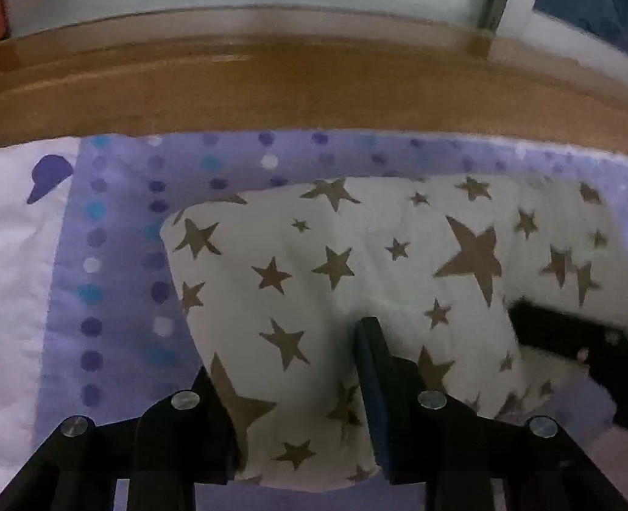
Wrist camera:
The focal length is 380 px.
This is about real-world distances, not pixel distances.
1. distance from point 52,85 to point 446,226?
231mm.
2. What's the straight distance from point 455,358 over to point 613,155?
390mm.
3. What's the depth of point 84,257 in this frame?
172mm.
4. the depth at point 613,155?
321mm.
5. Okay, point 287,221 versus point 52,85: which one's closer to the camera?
Point 287,221.
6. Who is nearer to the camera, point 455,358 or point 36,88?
Point 455,358.
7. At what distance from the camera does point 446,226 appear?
138mm.
